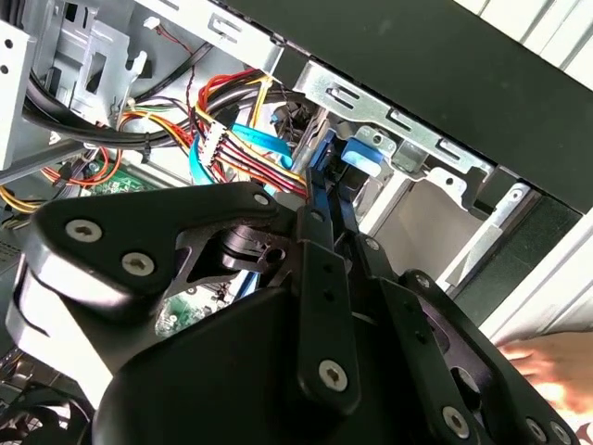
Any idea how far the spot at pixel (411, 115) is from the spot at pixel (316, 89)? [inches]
around 1.4 inches
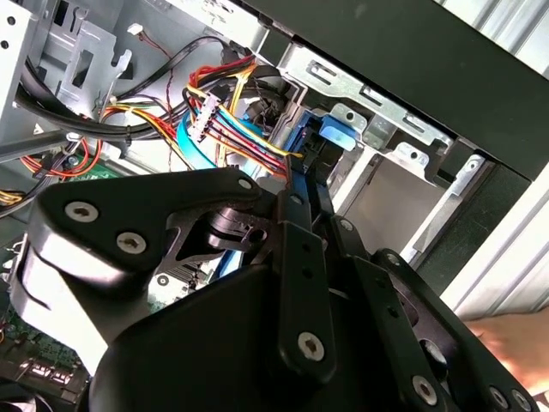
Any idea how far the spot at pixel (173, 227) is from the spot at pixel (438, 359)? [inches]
around 3.1 inches
